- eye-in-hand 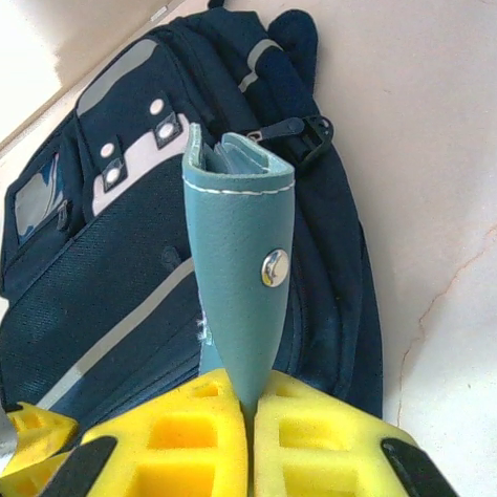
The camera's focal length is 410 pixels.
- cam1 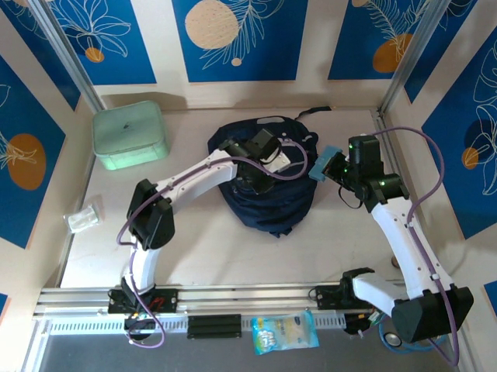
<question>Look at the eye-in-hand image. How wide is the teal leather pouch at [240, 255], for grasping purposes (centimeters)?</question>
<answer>1.6</answer>
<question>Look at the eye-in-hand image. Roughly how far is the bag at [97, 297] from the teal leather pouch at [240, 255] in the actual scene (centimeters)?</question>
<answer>24.5</answer>
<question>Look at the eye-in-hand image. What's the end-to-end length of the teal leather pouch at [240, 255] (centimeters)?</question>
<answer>5.4</answer>
